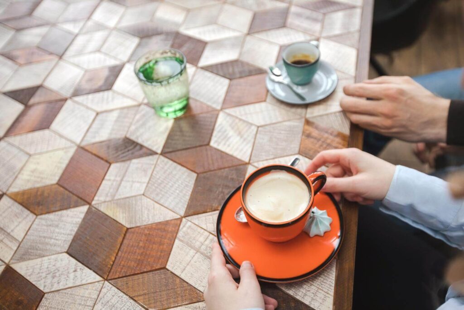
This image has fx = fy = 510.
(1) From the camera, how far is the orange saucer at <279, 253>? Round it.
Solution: Maybe 64 centimetres.
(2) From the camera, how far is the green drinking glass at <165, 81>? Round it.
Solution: Maybe 78 centimetres.
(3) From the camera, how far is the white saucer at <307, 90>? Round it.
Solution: Maybe 83 centimetres.
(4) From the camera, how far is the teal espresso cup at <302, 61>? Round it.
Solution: Maybe 83 centimetres.
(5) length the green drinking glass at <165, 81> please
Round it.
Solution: I'd guess 11 centimetres.
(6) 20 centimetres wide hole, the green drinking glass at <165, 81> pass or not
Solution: Yep.
